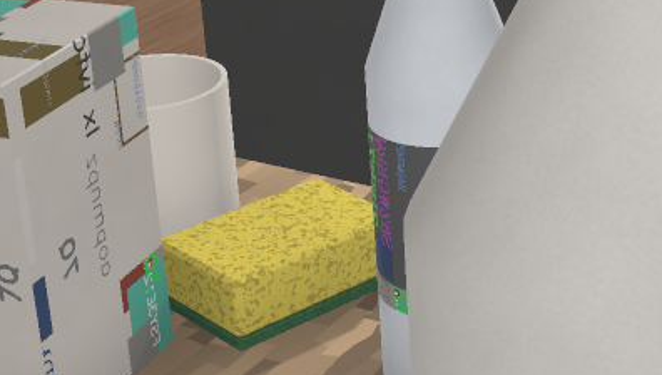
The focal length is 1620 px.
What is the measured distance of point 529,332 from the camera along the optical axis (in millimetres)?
256

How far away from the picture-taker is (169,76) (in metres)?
0.853

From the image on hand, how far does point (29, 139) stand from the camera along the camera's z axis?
24.01 inches

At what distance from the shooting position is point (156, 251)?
70.6cm

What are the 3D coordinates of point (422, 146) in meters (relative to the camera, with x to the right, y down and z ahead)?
(0.035, -0.016, 0.619)

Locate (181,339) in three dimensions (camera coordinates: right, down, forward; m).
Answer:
(-0.066, 0.067, 0.731)

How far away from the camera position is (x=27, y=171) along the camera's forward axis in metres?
0.611

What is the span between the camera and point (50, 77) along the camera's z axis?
2.027 ft

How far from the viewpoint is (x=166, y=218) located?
0.804 metres

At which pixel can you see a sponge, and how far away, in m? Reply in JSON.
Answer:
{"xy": [273, 263], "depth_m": 0.716}

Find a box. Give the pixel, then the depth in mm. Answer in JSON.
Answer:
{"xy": [22, 213], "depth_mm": 612}

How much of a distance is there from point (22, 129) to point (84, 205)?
0.180ft

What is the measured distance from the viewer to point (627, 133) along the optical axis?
250mm
